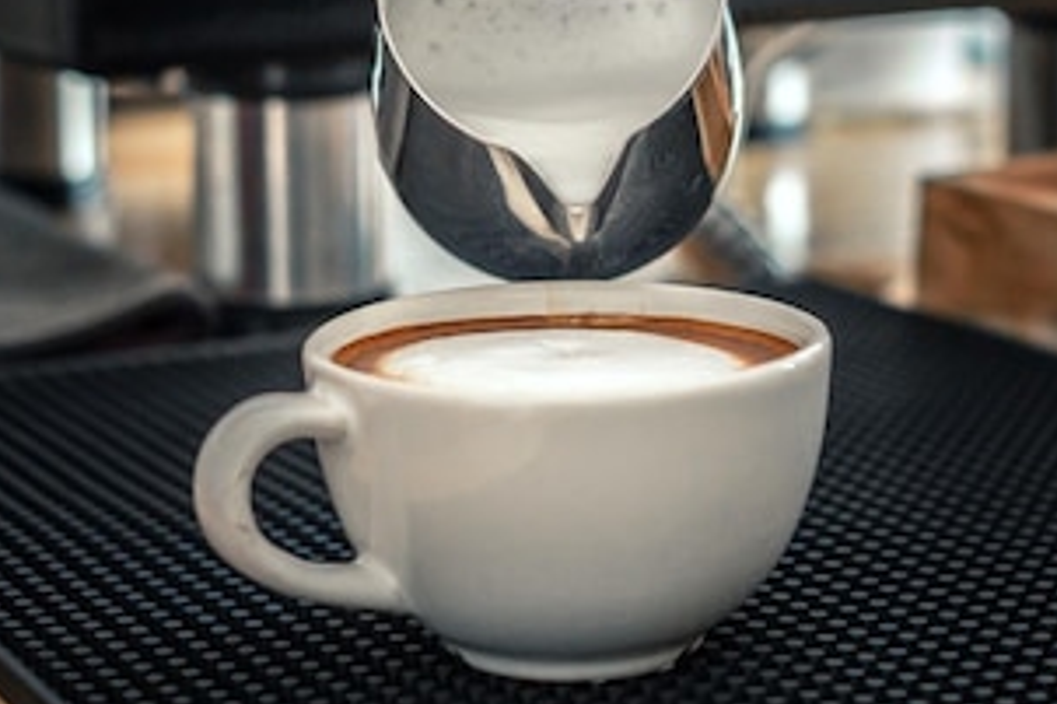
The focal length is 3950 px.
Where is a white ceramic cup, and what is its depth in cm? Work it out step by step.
Position in the image: (537, 481)
Opposite edges: (194, 488), (810, 467)
Size in the image = √((810 − 194)² + (488 − 467)²) = 616 px
Actual size ≈ 12.8 cm
Distance from the camera = focal length × actual size / size in the image = 3950 × 12.8 / 616 = 82.1 cm
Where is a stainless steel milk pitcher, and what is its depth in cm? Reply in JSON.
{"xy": [554, 50], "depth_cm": 88.0}
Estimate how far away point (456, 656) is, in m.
0.852
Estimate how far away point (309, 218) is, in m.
1.251
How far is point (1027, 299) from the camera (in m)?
1.173
